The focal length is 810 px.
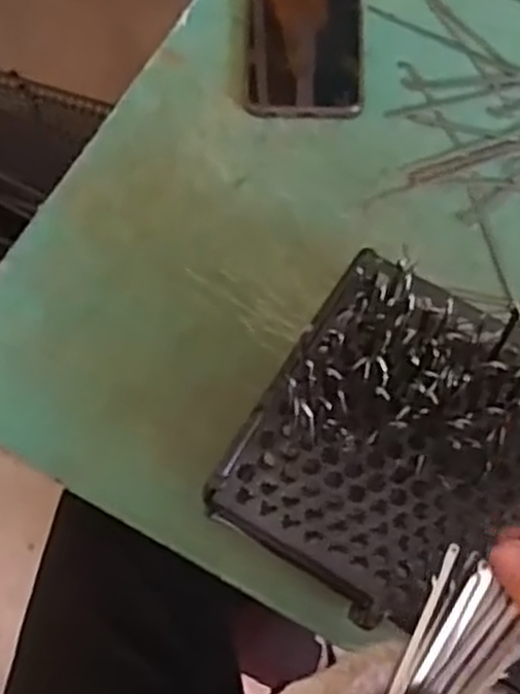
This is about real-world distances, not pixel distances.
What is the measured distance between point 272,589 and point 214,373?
0.128 m

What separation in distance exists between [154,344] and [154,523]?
0.106 metres

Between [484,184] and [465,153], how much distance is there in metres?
0.024

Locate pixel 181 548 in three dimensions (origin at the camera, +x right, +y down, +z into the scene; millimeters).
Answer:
(-42, 110, 442)

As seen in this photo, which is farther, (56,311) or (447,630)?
(56,311)

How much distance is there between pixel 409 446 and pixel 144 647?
25.9cm

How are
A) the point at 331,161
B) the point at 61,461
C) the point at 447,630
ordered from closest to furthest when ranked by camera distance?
the point at 447,630
the point at 61,461
the point at 331,161

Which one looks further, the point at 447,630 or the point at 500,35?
the point at 500,35

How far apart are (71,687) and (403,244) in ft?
1.145

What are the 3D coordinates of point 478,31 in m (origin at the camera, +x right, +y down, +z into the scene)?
(0.145, -0.210, 0.542)

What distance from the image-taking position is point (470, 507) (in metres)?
0.359

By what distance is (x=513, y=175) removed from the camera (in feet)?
1.650

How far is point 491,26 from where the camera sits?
21.31 inches

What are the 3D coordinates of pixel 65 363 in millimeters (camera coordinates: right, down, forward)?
(-113, 10, 487)

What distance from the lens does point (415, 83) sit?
0.531 metres

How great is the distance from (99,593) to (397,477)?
0.268 metres

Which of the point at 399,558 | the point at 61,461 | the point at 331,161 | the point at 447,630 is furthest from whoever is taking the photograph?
the point at 331,161

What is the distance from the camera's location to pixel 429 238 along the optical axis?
0.492 meters

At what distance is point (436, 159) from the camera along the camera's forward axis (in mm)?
512

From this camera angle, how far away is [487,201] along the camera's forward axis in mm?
498

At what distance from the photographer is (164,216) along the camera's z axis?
517 mm

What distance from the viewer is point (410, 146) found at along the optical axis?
0.518 m

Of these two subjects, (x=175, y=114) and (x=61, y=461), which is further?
(x=175, y=114)
